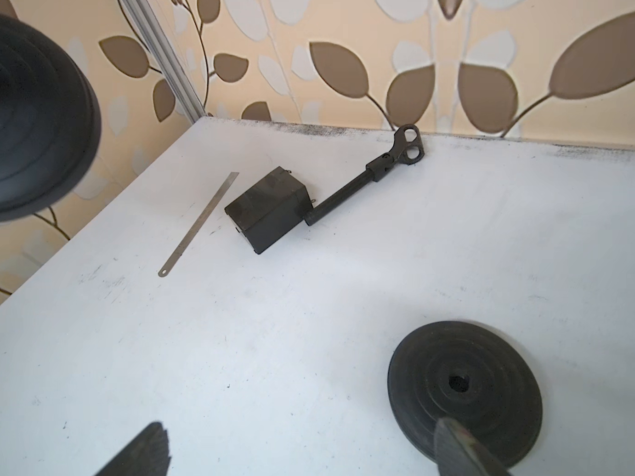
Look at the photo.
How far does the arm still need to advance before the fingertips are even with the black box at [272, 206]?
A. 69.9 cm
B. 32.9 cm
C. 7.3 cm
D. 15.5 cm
B.
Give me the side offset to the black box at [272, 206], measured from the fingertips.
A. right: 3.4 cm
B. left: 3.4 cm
B.
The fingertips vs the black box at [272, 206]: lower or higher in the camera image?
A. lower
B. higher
A.
